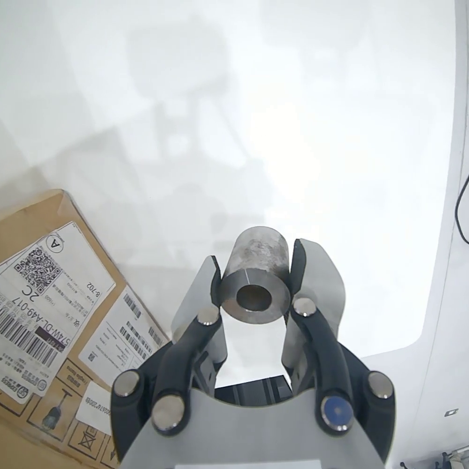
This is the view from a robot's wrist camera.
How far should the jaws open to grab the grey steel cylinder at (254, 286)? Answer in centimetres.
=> 3.1 centimetres
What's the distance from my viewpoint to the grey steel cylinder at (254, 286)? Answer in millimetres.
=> 112 millimetres
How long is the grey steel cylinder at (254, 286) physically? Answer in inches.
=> 2.1 inches
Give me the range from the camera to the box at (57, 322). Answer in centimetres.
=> 16.5 centimetres
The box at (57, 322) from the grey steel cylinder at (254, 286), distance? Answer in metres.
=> 0.164 metres
